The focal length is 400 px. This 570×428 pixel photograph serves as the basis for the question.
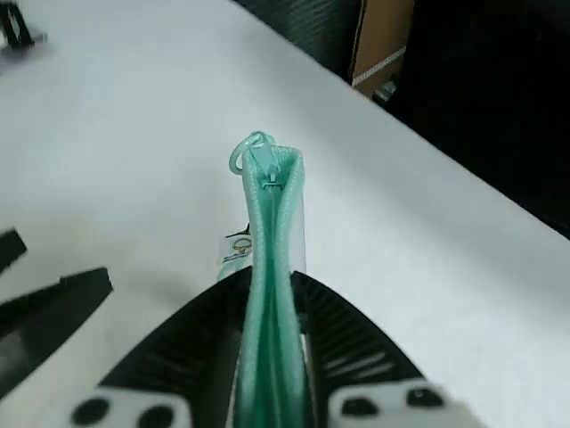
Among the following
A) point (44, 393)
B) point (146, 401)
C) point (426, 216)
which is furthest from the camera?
point (426, 216)

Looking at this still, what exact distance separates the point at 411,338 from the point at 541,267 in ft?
0.514

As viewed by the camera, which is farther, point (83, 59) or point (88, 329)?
point (83, 59)

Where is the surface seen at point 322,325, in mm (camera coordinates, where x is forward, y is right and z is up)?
(105, 8, -29)

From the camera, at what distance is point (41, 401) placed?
285mm

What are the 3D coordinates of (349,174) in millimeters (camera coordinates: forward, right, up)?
(426, 59, 43)

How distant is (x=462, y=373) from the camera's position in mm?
323

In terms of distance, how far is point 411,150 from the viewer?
453 mm

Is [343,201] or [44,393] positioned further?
[343,201]

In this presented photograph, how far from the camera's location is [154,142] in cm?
42.4

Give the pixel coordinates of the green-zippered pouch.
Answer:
(272, 209)

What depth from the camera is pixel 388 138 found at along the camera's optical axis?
0.459 m

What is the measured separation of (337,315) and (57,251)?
323mm

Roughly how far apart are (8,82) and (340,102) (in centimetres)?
38.0

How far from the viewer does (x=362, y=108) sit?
482mm

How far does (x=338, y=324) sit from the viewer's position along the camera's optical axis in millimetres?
105

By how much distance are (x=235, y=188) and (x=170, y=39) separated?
0.252 meters

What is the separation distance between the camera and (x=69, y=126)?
1.397 feet
